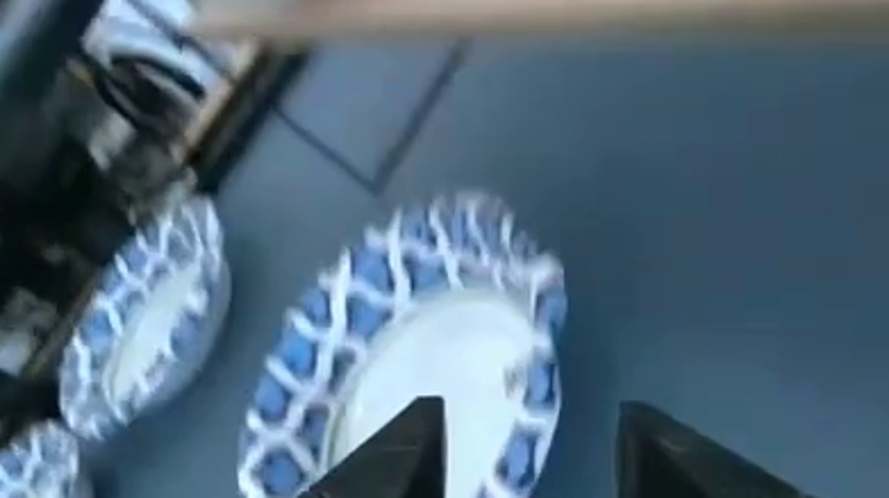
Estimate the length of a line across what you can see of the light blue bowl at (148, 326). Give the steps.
Actual size ≈ 18.3 cm
Edges: (93, 440), (210, 206)
Size in pixels = sqrt((210 - 93)^2 + (440 - 206)^2) = 262 px
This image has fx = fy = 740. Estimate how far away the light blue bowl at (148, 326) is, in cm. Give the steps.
Depth = focal length * actual size / size in pixels = 740 * 18.3 / 262 = 51.7 cm
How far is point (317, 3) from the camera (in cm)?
27.9
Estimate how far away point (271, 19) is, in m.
0.302
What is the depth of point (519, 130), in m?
0.413
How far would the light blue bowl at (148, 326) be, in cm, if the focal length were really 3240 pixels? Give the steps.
Depth = focal length * actual size / size in pixels = 3240 * 18.3 / 262 = 226.3 cm
